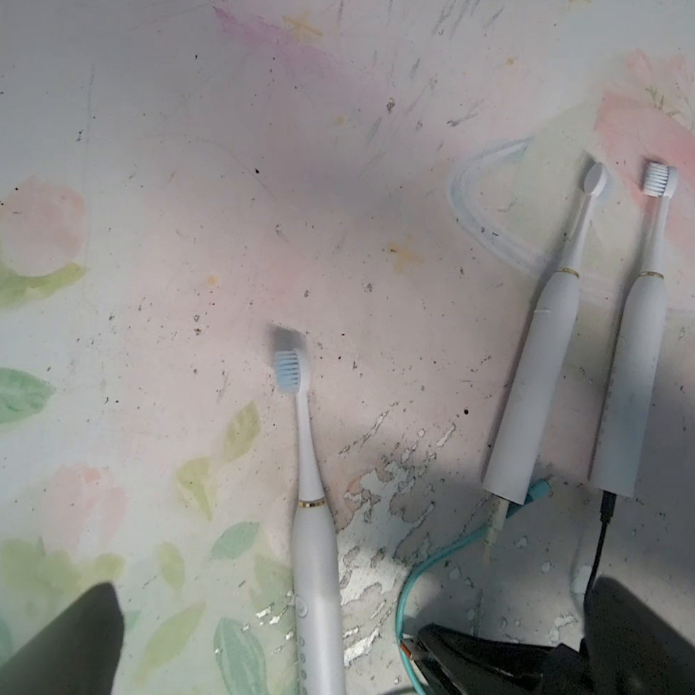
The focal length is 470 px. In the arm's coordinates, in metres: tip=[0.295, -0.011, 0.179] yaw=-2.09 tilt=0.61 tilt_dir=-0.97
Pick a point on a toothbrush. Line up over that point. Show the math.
Toothbrush: at (511, 466)
Going straight down, the gripper lands at: (263, 441)
Offset right in the picture ≈ 0.147 m
Offset up in the picture ≈ -0.021 m
Picture right, in the arm's axes = (cos(yaw), sin(yaw)) = (cos(-2.09), sin(-2.09)) = (-0.496, -0.868)
Picture up, in the arm's axes = (-sin(yaw), cos(yaw)) = (0.868, -0.496)
Move = offset right × picture right + offset up × picture up = 0.147 × (-0.496, -0.868) + (-0.021) × (0.868, -0.496) = (-0.091, -0.117) m
New position = tip + move = (0.295, -0.011) + (-0.091, -0.117) = (0.204, -0.128) m
Distance to move = √((-0.091)² + (-0.117)²) = 0.148 m
Lined up already (within 0.02 m)? 0.148 ≥ 0.02, so no
